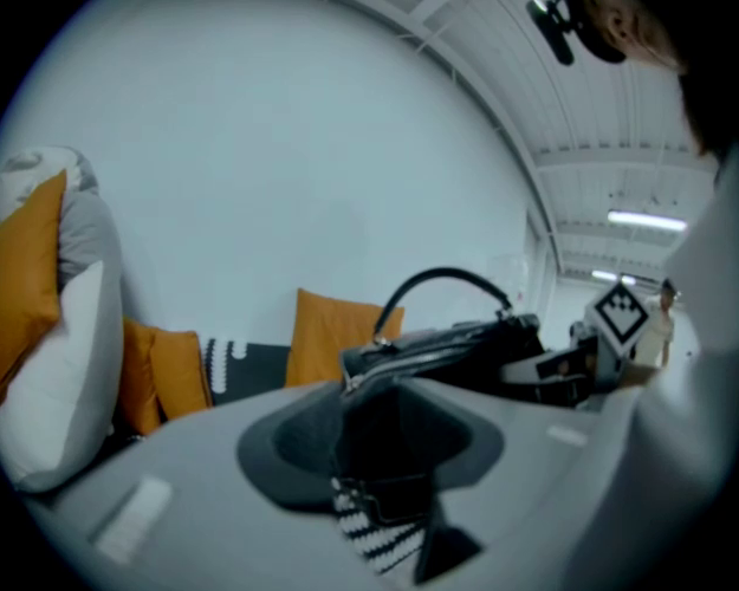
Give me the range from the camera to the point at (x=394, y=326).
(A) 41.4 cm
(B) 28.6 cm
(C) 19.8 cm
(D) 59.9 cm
D
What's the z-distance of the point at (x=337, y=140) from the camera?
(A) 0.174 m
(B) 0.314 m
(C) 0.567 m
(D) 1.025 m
C
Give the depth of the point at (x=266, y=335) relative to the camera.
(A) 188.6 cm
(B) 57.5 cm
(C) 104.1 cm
B
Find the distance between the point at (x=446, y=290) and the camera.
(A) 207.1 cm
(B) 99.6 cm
B
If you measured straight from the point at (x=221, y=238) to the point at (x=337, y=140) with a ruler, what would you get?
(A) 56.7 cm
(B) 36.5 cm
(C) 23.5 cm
A
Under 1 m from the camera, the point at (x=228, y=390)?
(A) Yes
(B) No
A
